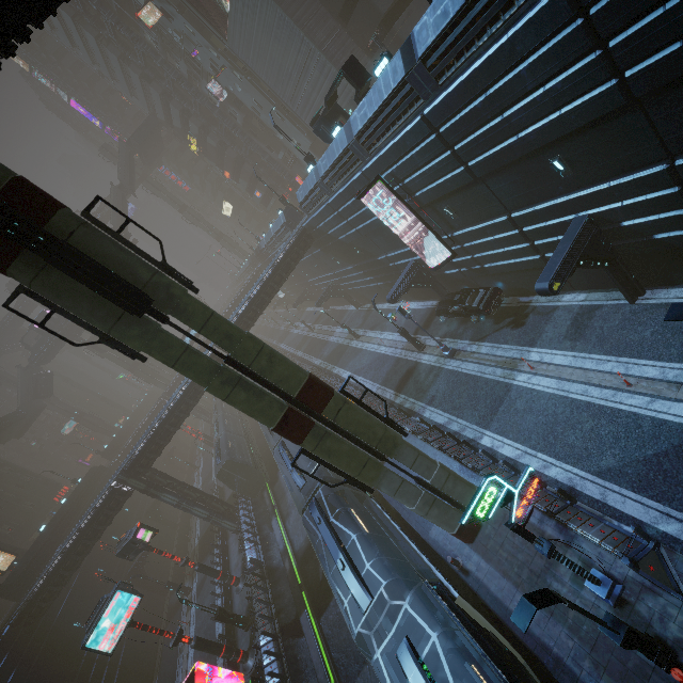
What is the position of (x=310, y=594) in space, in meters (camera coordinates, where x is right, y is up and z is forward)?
(-2.00, -16.12, 21.72)

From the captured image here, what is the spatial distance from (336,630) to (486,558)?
34.4 feet

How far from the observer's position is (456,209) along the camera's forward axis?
17.9 meters

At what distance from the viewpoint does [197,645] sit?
1948 cm

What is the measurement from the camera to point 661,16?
7.87 metres

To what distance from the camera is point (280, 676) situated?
17.6m

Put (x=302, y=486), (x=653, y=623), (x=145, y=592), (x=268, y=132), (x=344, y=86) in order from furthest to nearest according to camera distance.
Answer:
(x=268, y=132)
(x=145, y=592)
(x=344, y=86)
(x=302, y=486)
(x=653, y=623)

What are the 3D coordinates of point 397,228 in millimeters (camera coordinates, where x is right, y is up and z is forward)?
(3548, 7129, 21625)

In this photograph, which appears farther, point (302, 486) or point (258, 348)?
point (302, 486)

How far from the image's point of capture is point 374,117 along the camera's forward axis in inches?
637

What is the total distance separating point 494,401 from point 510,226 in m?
8.78

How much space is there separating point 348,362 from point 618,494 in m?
25.8

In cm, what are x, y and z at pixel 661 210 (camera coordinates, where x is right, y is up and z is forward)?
(1089, 445, 1163)

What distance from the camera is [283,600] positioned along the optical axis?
2258 centimetres

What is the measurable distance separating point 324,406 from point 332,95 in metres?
19.6

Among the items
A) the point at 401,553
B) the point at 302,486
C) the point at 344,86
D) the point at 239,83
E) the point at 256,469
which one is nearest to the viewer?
the point at 401,553

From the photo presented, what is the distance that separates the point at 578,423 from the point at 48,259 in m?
18.5

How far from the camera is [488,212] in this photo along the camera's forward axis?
1673cm

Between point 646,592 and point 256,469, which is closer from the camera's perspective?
point 646,592

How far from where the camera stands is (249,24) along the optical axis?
97.3 feet

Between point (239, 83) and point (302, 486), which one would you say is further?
point (239, 83)

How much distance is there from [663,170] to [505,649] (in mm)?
15500

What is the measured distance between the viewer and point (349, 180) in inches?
838
